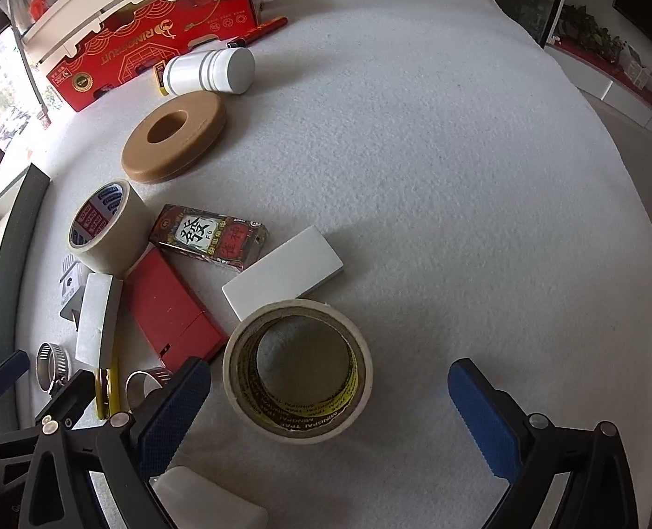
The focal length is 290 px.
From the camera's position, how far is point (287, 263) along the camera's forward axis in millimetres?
121

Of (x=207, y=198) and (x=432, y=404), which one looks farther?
(x=207, y=198)

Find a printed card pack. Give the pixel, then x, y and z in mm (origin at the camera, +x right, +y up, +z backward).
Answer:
(209, 236), at (-56, 14, -129)

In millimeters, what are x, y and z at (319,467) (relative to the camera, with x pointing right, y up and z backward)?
(-3, -85, -98)

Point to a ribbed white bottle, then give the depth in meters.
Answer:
[209, 71], 0.158 meters

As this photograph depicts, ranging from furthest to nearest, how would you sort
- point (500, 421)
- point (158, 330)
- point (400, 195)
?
point (400, 195) > point (158, 330) > point (500, 421)

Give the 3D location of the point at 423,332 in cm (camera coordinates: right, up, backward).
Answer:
(4.2, -2.9, -11.5)

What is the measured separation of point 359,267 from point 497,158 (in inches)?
4.46

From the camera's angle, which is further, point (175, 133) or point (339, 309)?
point (175, 133)

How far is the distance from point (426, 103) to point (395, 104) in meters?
0.02

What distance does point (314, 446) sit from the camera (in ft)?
0.33

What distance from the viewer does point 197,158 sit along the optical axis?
162 millimetres

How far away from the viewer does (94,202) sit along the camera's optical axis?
130 millimetres

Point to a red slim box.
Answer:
(169, 315)

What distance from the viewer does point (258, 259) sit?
0.13 metres

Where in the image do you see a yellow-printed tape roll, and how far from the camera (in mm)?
[299, 368], 114 mm

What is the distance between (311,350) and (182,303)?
6.2 cm

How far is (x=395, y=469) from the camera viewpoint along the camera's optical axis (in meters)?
0.10

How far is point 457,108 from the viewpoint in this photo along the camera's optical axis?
6.37 inches

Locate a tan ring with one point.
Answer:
(174, 129)

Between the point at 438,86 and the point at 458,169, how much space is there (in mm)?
85

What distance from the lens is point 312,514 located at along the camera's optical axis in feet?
0.29

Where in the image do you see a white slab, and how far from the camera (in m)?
[283, 278], 0.119 m
